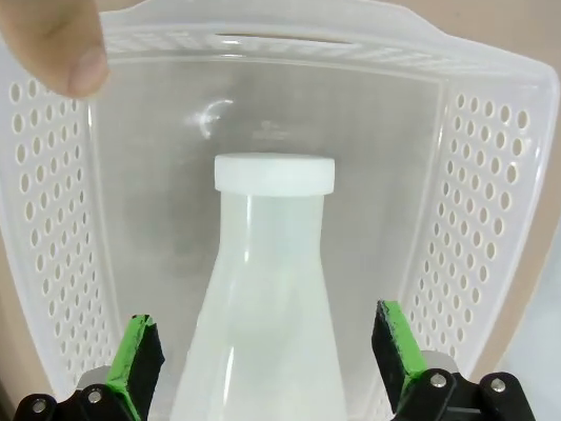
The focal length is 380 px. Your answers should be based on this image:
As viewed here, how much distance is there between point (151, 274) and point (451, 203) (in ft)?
0.563

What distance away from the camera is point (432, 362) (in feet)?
0.343

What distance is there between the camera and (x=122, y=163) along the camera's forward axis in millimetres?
186

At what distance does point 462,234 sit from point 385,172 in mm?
53

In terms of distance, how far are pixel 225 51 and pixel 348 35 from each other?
3.05 inches

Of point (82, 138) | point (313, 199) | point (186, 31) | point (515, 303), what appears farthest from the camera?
point (515, 303)

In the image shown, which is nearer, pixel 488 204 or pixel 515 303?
pixel 488 204

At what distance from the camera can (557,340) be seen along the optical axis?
2.709 feet

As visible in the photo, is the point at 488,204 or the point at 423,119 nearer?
the point at 488,204

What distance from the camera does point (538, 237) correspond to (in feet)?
0.757

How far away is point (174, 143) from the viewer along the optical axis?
0.608ft

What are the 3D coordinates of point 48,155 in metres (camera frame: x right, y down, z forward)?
(-0.098, -0.025, 0.141)

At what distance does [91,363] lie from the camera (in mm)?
183

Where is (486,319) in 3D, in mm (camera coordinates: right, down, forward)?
(96, 49, 154)

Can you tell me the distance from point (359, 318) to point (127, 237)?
0.152m

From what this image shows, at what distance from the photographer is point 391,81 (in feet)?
0.603

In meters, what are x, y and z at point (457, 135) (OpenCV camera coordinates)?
(0.092, -0.039, 0.182)

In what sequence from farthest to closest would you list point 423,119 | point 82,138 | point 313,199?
point 423,119 → point 82,138 → point 313,199

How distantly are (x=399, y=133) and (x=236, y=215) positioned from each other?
0.334 ft

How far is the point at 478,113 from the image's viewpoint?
16.3 cm

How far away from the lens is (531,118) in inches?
5.08

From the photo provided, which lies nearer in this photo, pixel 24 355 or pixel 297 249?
pixel 297 249

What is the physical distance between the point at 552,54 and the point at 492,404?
0.216 metres
